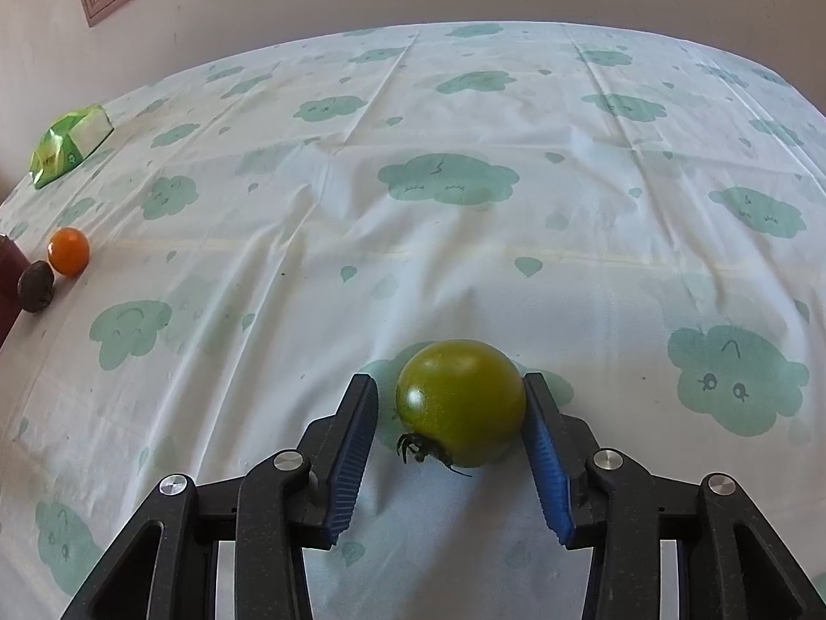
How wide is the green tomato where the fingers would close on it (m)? around 0.04 m
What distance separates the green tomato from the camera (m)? around 0.10 m
